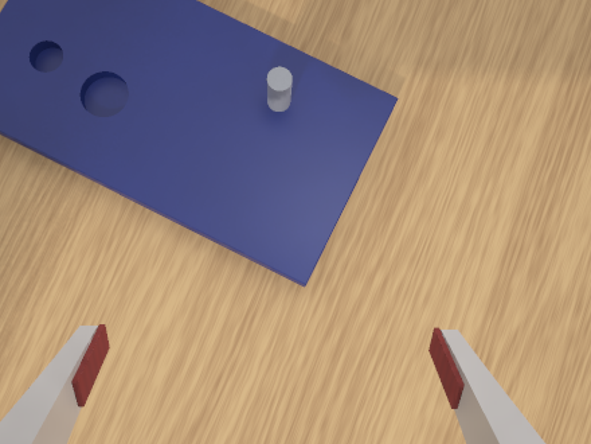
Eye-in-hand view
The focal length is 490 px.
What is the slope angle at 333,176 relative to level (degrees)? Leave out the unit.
0
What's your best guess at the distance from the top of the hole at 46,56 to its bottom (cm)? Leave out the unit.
0.5
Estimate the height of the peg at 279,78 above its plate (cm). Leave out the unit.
1.7
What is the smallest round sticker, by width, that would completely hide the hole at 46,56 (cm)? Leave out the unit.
1.3
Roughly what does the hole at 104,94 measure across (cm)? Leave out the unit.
1.8
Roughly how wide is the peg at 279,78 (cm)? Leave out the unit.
0.9
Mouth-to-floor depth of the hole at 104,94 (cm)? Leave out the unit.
0.4
